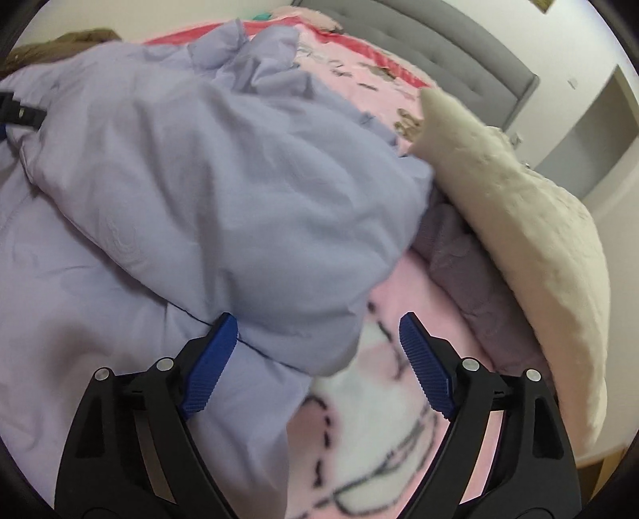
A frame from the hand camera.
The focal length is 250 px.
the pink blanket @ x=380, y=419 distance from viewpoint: 13.4 cm.
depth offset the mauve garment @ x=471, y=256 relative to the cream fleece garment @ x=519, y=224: 5.8 cm.
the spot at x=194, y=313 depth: 11.7 cm.
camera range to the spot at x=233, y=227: 10.6 cm.
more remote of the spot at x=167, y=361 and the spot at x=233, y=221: The spot at x=233, y=221.
